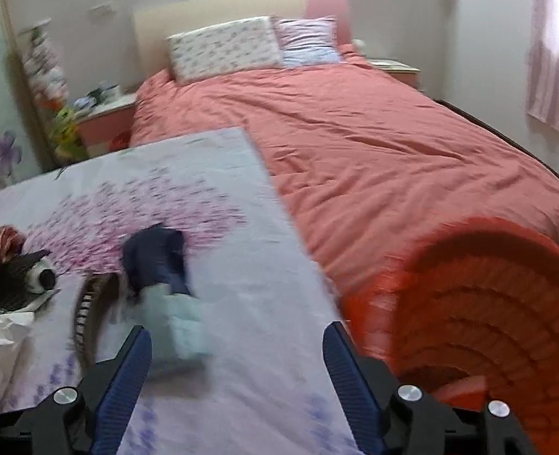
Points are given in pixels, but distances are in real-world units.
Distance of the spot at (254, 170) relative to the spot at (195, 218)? ~10 cm.
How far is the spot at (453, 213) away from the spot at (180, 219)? ~64 cm.
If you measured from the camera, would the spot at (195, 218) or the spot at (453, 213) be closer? The spot at (195, 218).
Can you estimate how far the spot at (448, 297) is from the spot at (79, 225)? ~39 cm.
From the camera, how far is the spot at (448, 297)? ~31 cm.
